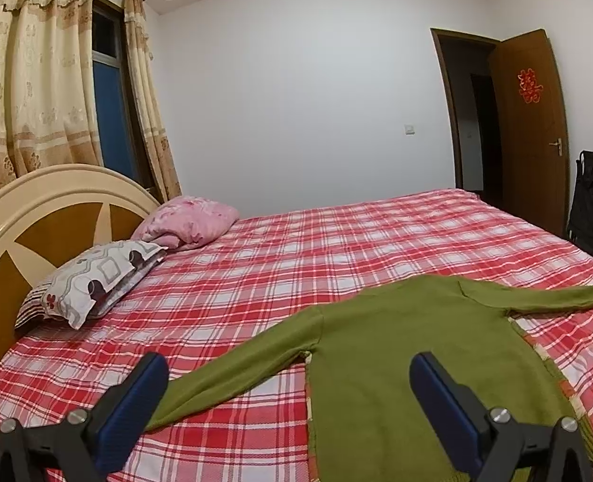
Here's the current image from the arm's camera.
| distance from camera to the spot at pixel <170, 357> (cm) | 50.5 |
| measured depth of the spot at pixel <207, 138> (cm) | 202.2 |
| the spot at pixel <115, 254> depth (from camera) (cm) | 86.0 |
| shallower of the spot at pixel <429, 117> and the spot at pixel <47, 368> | spot at pixel <47, 368> |
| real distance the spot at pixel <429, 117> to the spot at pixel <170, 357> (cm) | 265.4 |
